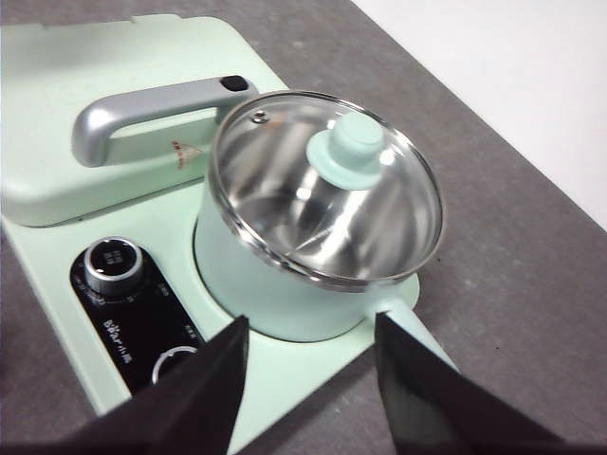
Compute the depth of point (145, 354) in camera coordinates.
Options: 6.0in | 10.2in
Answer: 10.2in
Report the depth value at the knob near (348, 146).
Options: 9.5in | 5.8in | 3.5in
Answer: 9.5in
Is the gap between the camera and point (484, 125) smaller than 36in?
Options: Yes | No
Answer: Yes
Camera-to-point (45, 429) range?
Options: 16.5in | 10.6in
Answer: 10.6in
